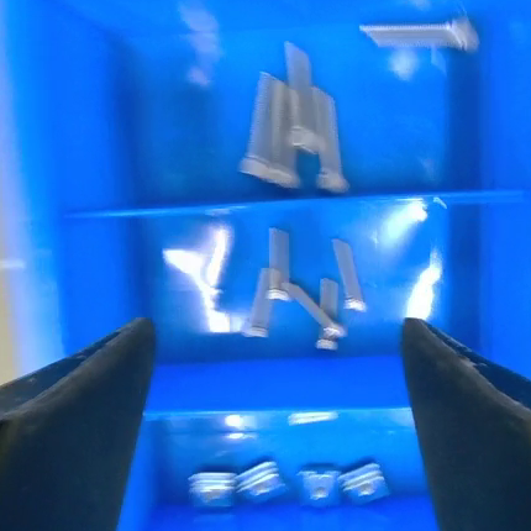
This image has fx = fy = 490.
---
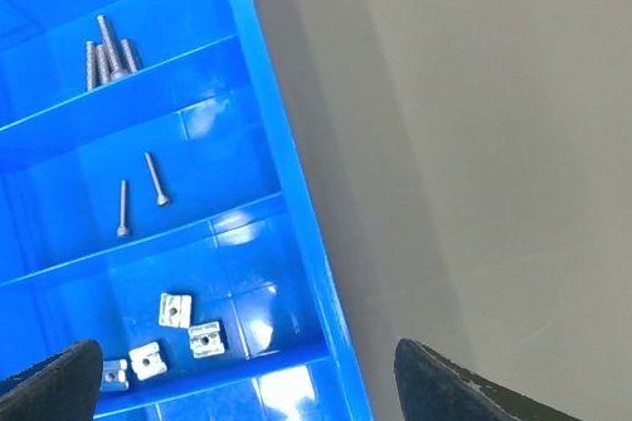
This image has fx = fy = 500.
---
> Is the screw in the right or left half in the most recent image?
Left
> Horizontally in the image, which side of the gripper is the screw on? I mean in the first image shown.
Right
